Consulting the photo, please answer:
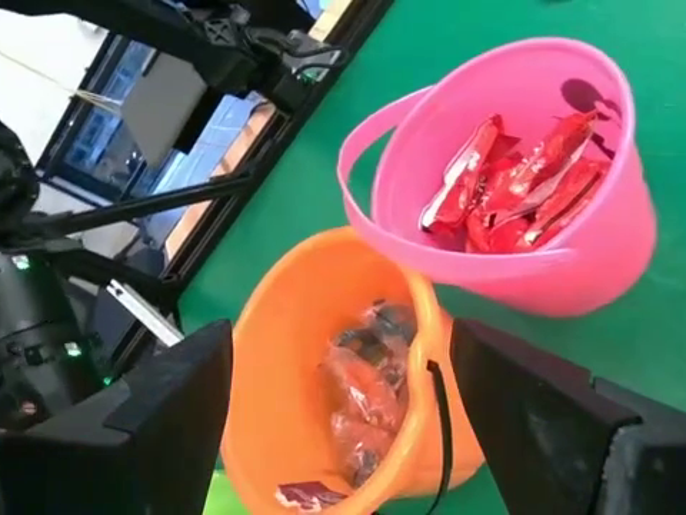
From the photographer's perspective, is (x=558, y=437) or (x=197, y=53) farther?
(x=197, y=53)

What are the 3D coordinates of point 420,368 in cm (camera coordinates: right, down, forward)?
(3.3, 4.8, 20.2)

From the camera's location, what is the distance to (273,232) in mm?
593

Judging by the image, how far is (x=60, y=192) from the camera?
306.5 centimetres

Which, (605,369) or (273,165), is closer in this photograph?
(605,369)

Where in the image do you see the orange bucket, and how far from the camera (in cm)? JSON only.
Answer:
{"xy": [272, 329], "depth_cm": 31.4}

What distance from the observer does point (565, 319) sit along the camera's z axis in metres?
0.31

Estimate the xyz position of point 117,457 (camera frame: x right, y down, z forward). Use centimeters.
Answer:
(-2.6, 2.3, 5.1)

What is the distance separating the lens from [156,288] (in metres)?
0.68

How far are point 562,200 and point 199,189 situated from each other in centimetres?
51.2

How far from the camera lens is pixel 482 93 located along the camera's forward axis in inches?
11.74

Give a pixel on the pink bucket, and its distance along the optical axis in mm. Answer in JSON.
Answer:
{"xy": [583, 272], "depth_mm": 238}

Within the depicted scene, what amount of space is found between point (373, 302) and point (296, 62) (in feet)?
1.51

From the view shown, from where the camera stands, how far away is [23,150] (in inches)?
11.11

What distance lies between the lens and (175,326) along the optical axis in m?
0.68

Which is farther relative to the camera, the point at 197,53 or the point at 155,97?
the point at 155,97

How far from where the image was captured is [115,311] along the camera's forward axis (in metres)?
0.78

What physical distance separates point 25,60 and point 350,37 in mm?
3059

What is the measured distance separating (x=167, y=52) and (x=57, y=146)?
3.08 m
